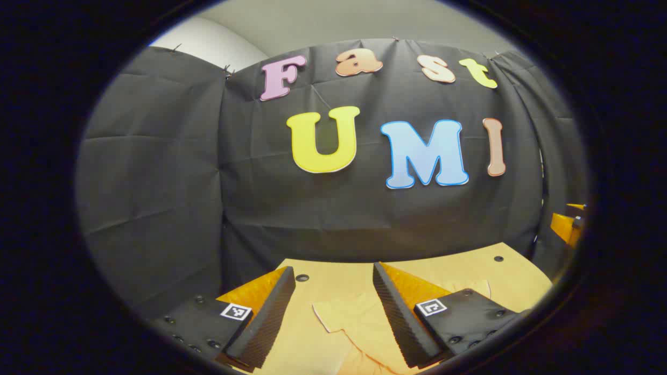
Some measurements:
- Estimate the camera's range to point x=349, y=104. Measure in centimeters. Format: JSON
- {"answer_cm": 79.2}
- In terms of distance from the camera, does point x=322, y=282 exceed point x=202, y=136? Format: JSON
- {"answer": false}
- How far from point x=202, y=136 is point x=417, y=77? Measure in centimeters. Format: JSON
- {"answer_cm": 135.0}
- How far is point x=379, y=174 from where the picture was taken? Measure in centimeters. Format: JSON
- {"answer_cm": 73.7}
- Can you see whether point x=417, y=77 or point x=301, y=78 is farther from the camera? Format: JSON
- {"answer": "point x=301, y=78"}
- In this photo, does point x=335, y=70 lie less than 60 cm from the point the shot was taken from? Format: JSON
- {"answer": false}
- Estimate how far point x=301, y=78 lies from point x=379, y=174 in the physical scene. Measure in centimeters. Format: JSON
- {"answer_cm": 81.8}
